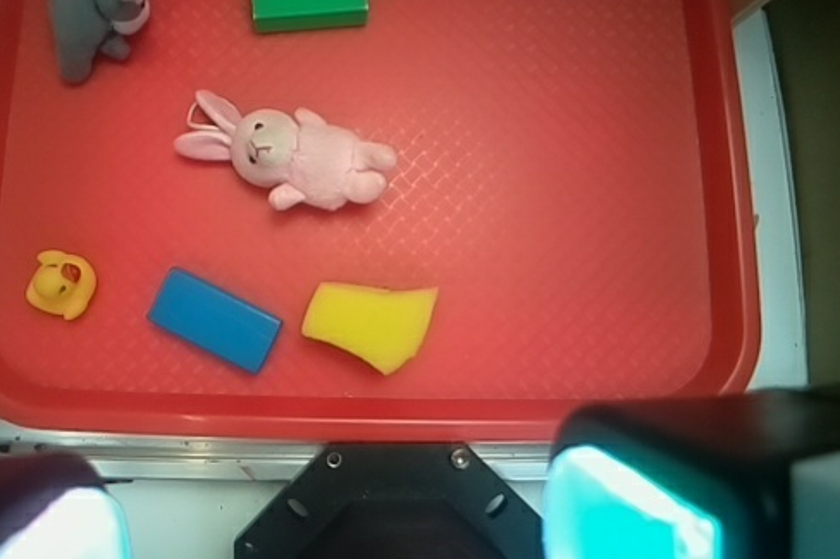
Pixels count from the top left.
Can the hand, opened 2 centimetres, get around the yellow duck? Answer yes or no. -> no
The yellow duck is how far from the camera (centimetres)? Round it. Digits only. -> 28
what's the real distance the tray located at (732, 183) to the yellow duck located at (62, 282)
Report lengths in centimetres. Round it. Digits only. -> 35
